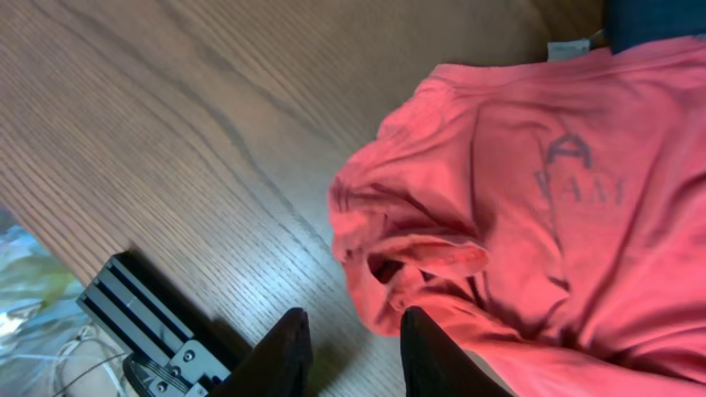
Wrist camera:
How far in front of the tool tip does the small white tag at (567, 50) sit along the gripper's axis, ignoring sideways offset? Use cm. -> 24.1cm
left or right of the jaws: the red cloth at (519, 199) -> right
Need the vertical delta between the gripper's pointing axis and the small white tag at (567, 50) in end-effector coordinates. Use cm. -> 5.4cm up
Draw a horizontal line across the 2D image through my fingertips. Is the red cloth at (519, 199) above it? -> yep
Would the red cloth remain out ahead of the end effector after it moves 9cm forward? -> yep
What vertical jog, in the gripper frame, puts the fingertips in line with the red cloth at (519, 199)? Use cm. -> 6.4cm down
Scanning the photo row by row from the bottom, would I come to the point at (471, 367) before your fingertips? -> yep
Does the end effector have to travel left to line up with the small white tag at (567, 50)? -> nope
